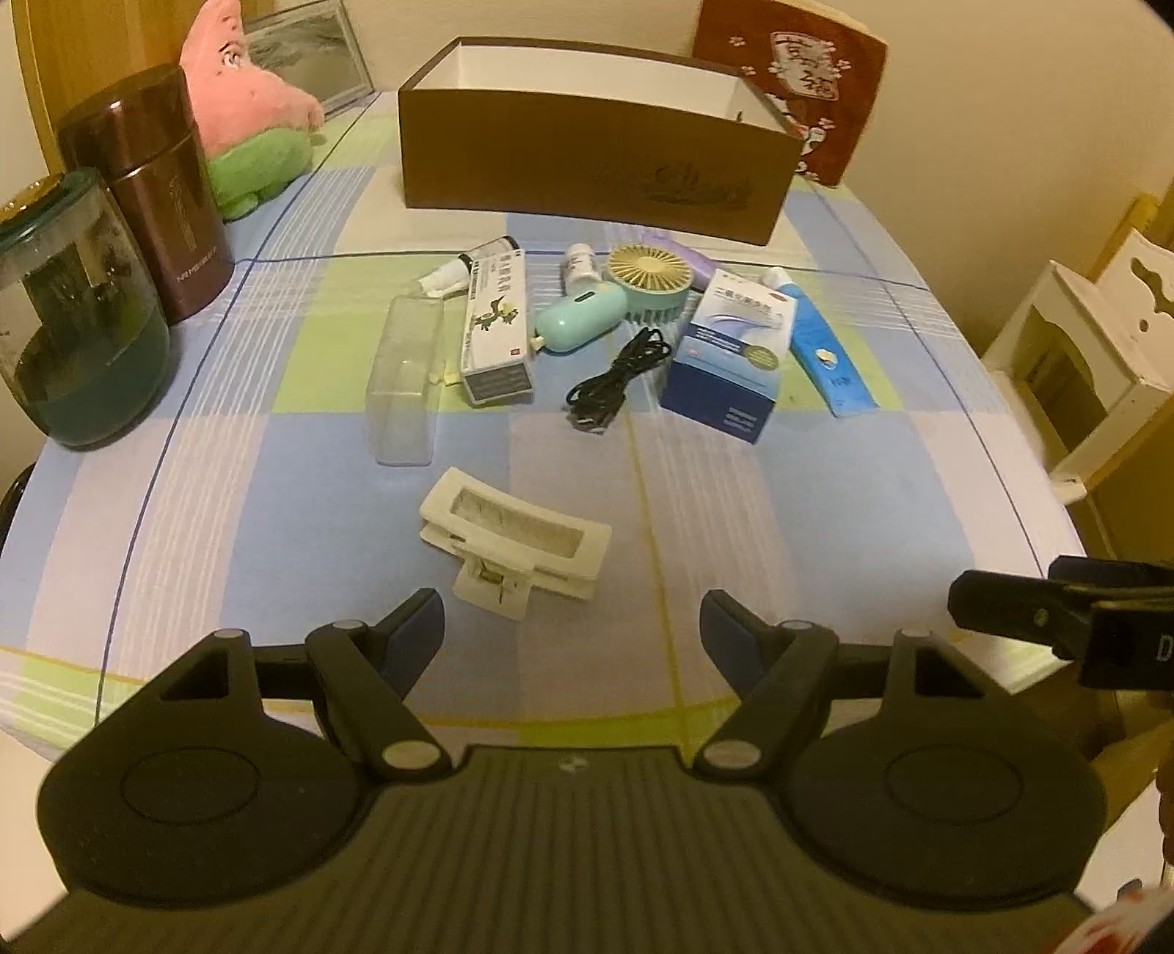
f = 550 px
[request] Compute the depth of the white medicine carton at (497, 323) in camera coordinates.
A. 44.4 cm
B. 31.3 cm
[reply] B
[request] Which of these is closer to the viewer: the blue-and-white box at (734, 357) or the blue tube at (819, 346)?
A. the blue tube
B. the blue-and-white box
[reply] B
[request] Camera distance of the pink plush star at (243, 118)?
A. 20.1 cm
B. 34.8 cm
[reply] B
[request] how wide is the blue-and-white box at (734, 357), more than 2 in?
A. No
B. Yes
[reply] B
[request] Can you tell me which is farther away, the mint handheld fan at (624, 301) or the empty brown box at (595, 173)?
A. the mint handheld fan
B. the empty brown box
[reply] B
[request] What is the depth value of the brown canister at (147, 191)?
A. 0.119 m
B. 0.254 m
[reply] B
